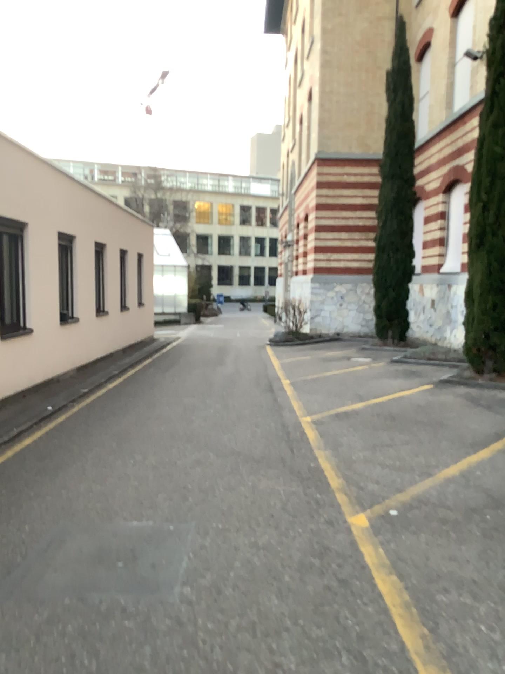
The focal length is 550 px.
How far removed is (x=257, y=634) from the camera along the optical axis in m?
2.68

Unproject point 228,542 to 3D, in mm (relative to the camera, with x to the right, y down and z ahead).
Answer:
(-150, 1406, 3645)

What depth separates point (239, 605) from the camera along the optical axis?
9.55 feet

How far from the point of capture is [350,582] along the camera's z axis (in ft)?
10.2

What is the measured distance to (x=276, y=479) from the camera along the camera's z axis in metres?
4.76

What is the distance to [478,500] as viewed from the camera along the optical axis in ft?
13.9

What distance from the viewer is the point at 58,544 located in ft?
11.8

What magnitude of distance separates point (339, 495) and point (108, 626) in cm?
217

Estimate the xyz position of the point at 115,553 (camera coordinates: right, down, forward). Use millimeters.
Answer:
(-859, 1412, 3488)

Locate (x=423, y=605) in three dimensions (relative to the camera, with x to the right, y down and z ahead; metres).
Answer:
(0.90, 1.44, 2.88)

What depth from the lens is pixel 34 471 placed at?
4859 millimetres

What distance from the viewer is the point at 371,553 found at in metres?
3.45

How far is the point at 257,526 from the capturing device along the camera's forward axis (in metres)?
3.88

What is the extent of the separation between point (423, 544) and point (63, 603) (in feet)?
7.23
